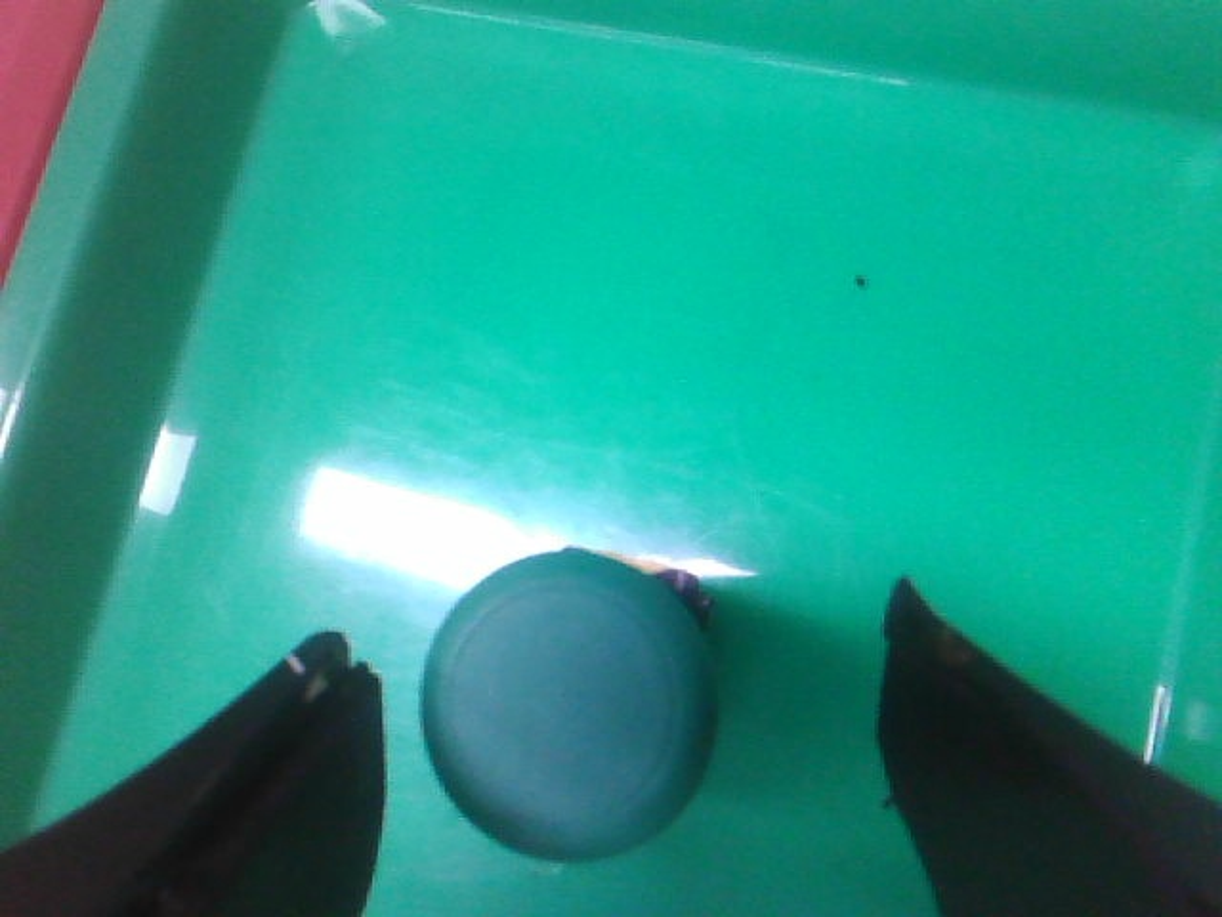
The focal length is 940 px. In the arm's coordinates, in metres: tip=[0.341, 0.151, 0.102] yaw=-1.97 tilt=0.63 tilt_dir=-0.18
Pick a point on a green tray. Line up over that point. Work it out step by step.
Green tray: at (812, 304)
Spot straight below the gripper: (630, 694)
Offset right in the image: about 0.030 m
Offset up in the image: about 0.079 m
Image right, in the arm's axes = (cos(yaw), sin(yaw)) = (cos(-1.97), sin(-1.97)) = (-0.389, -0.921)
Image up, in the arm's axes = (-sin(yaw), cos(yaw)) = (0.921, -0.389)
Move = offset right * image right + offset up * image up = 0.030 * (-0.389, -0.921) + 0.079 * (0.921, -0.389) = (0.061, -0.058) m
Target = tip + move = (0.341, 0.151) + (0.061, -0.058) = (0.402, 0.093) m
Distance to move = sqrt(0.061^2 + (-0.058)^2) = 0.084 m
Lined up before the move (within 0.02 m)? 0.084 >= 0.02, so no
